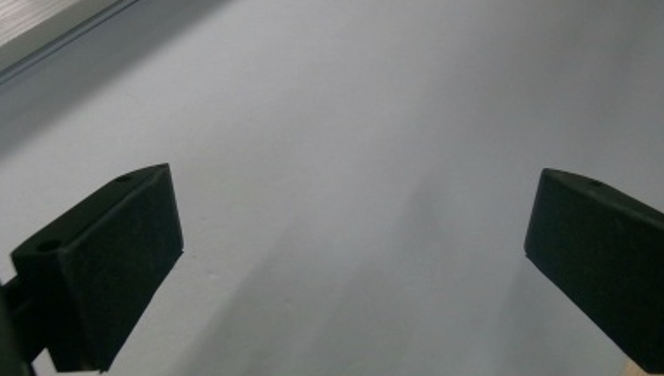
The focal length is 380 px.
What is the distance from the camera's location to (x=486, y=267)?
0.434ft

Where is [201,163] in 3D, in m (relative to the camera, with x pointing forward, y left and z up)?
(0.153, 0.053, 0.010)

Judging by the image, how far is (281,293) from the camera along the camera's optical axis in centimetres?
12.7

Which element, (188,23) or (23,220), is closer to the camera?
(23,220)

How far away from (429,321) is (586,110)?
124 mm

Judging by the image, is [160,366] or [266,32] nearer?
[160,366]

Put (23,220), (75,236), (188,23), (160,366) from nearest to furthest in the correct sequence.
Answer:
(75,236) < (160,366) < (23,220) < (188,23)

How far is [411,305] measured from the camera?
12.5 centimetres

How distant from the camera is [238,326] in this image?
4.78 inches

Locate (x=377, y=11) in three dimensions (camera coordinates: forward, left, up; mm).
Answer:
(204, -24, 96)

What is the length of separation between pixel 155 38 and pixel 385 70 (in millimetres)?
119

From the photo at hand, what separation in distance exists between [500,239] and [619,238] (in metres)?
0.070

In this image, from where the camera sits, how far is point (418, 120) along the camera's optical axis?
0.543 feet

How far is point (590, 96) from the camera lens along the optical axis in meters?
0.174

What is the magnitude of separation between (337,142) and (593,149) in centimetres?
10.8

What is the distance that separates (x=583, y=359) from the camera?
4.63 inches

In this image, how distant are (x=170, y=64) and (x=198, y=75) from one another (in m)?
0.017

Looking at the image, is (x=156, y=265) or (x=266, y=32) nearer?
(x=156, y=265)

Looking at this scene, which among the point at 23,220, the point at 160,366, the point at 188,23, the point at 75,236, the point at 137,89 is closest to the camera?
the point at 75,236

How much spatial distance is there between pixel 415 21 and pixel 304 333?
0.541ft

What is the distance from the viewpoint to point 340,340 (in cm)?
12.0

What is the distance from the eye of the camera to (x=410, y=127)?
0.537 ft

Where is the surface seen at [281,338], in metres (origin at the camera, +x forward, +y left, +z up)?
(0.120, 0.016, -0.048)
